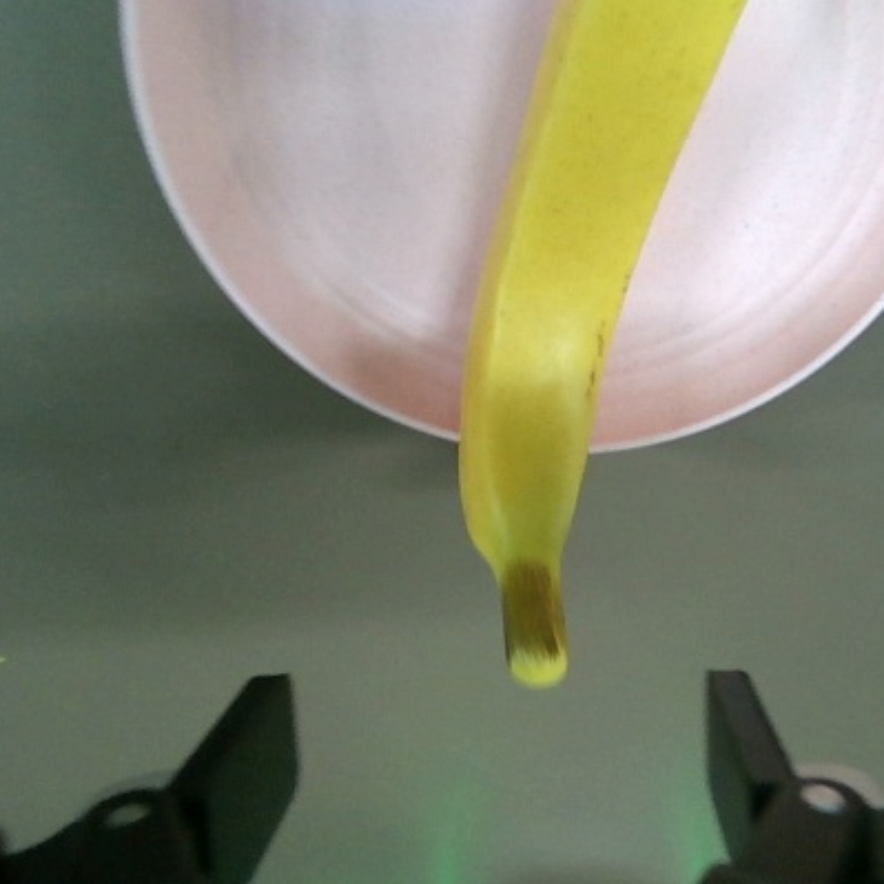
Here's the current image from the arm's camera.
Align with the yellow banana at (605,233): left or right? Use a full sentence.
Measured against the claw, the yellow banana at (605,233) lies right.
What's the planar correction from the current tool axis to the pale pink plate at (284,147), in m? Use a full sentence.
To line the gripper up with the pale pink plate at (284,147) in its own frame, it should move 0.058 metres to the left and 0.115 metres up.
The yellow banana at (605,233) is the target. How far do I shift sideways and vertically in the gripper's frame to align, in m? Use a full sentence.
To line the gripper up with the yellow banana at (605,233) in its own frame, it should move 0.022 metres to the right and 0.091 metres up.
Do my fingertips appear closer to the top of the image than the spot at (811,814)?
Yes.
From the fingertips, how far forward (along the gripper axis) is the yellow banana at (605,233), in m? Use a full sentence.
The gripper's remaining advance to be level with the yellow banana at (605,233) is 0.044 metres.
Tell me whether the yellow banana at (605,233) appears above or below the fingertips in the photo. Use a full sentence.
The yellow banana at (605,233) appears above the fingertips in the photo.
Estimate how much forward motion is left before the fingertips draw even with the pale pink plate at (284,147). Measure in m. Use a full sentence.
Projected onto the approach axis, the distance from the fingertips to the pale pink plate at (284,147) comes to 0.067 metres.
